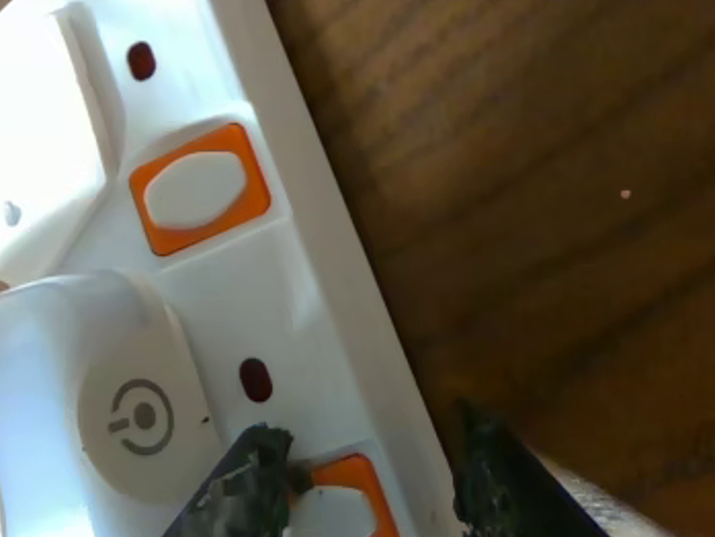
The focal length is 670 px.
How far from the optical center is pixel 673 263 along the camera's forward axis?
0.302 feet

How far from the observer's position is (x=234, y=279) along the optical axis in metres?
0.10

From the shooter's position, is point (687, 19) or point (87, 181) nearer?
point (687, 19)

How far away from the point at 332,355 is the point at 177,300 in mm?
27

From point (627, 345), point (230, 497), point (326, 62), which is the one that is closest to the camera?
point (230, 497)

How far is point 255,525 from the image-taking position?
0.08m

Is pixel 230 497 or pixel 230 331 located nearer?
pixel 230 497

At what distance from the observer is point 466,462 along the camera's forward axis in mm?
100

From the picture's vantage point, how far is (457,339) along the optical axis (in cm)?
11.0

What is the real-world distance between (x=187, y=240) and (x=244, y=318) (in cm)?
1.6

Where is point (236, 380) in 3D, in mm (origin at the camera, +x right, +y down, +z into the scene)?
(-18, 17, 102)

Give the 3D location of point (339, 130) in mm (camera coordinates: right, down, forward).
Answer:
(-3, -25, 117)

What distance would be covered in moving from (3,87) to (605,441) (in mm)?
118

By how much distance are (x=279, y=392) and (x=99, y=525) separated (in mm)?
32

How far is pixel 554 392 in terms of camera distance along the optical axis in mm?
103

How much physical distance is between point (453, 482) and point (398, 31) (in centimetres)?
7.4

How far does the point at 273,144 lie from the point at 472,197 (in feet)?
0.11

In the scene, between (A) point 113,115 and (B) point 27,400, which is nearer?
(B) point 27,400

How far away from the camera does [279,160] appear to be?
0.342 ft

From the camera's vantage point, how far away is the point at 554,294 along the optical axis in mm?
101

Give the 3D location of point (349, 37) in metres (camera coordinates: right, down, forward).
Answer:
(-0.001, -0.040, 0.114)

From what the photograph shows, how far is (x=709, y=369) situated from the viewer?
0.300 ft

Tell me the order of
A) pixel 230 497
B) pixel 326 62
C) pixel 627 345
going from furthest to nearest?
pixel 326 62
pixel 627 345
pixel 230 497
